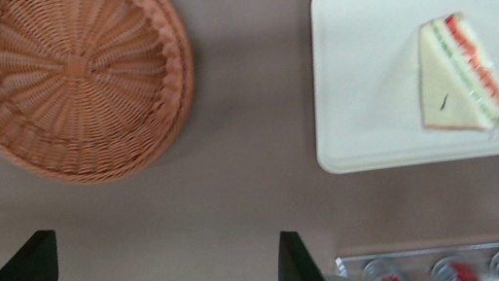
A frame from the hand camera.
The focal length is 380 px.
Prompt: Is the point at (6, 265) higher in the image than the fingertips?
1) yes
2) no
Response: 2) no

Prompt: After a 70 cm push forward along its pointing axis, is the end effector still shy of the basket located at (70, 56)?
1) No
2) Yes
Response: 1) No

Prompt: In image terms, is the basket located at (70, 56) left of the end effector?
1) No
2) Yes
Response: 2) Yes

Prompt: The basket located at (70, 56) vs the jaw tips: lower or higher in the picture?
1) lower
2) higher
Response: 2) higher

